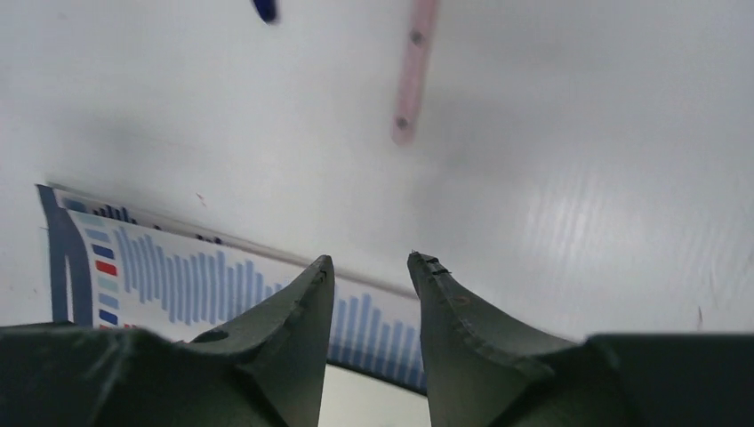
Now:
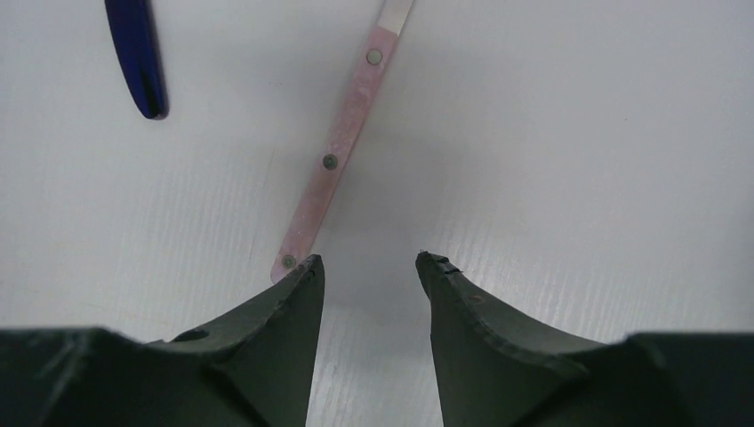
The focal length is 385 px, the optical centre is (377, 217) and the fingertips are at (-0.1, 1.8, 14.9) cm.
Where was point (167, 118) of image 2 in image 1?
[280, 22]
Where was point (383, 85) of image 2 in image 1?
out of view
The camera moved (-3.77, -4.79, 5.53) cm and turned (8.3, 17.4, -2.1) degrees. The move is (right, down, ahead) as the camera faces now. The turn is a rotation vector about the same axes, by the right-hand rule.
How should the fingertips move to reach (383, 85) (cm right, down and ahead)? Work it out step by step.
In image 1: out of view, so can't triangulate
Estimated depth ≈ 16.5 cm
Right of the camera = (x - centre x) · depth / focal length = (383 - 377) · 16.5 / 385 = 0.3 cm
Down from the camera = (y - centre y) · depth / focal length = (85 - 217) · 16.5 / 385 = -5.7 cm
From the fingertips = (right, down, depth) - fingertips = (0.3, -5.7, 16.5) - (-0.1, 1.8, 14.9) = (0.4, -7.5, 1.6) cm
Would the fingertips close on that exact spot? no
